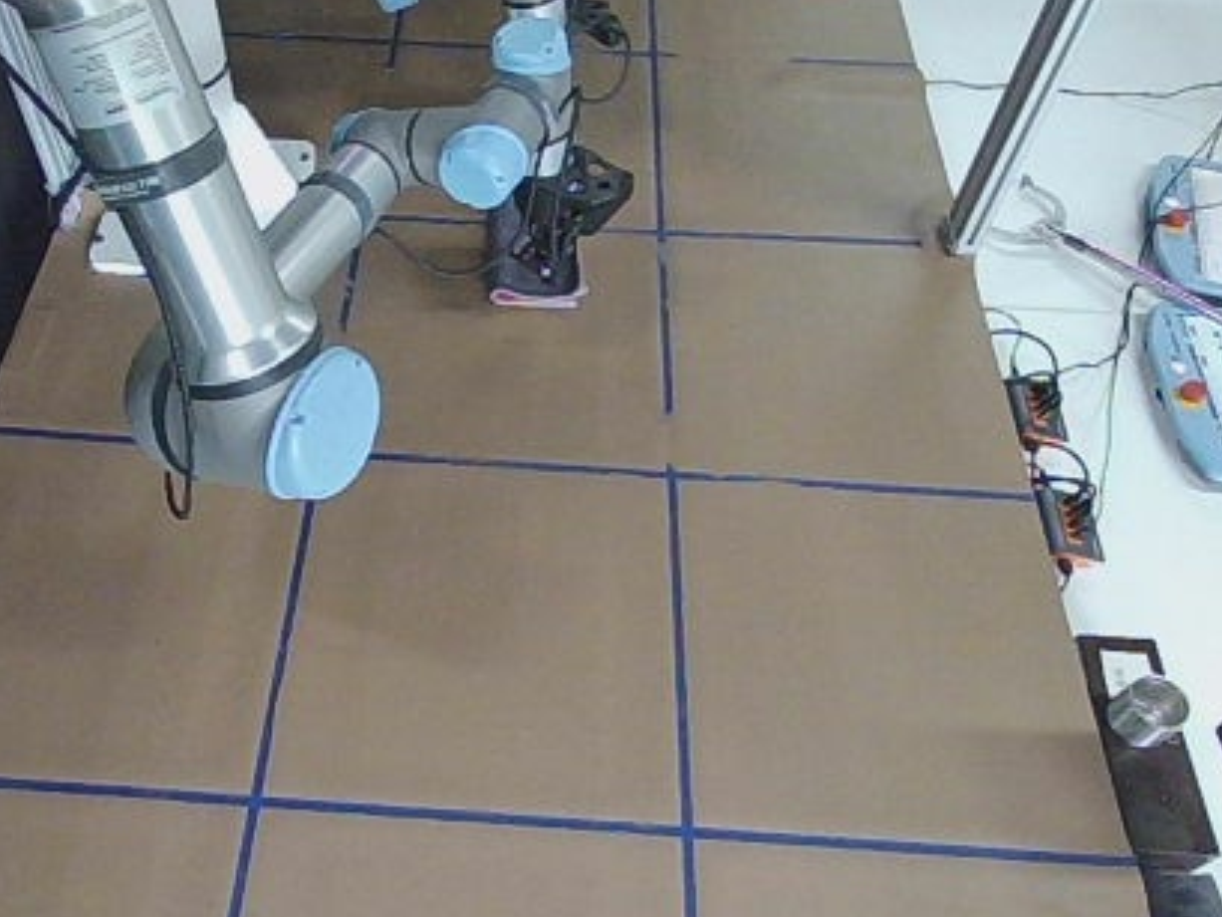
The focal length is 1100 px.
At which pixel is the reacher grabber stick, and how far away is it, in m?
(1053, 228), 1.599 m
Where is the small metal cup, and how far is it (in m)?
(1145, 712), 1.078 m
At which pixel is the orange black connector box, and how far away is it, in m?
(1035, 401), 1.377 m
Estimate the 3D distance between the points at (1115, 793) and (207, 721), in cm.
87.1
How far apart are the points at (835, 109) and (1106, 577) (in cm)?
77.4
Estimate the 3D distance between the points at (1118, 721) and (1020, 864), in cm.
20.5
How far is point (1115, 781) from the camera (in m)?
1.050
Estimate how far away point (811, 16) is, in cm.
176.1
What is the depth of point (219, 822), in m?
1.009
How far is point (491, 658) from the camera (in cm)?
110.1
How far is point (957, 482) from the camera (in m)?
1.227
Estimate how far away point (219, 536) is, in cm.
118.6
